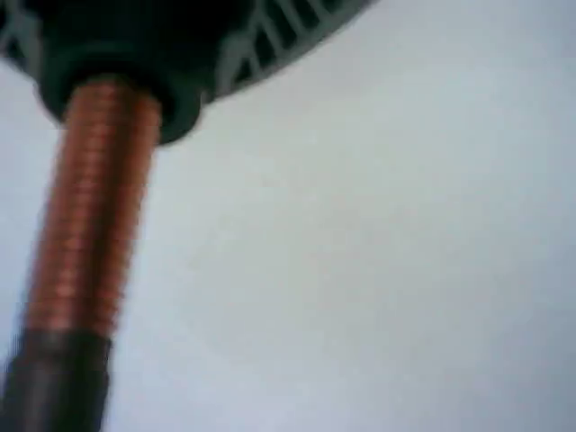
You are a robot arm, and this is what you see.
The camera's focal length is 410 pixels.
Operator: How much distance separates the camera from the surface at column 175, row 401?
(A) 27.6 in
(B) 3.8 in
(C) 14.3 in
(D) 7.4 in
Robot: (D) 7.4 in
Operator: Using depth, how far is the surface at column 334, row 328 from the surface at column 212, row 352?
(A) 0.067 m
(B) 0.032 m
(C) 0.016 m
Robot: (A) 0.067 m
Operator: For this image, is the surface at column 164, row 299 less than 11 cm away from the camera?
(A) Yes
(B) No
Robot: (B) No
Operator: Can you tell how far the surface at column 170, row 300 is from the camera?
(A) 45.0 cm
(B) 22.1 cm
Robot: (B) 22.1 cm
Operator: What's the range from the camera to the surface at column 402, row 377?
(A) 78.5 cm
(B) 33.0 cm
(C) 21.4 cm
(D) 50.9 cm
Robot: (C) 21.4 cm
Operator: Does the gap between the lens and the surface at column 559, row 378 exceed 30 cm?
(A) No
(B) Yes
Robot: (A) No
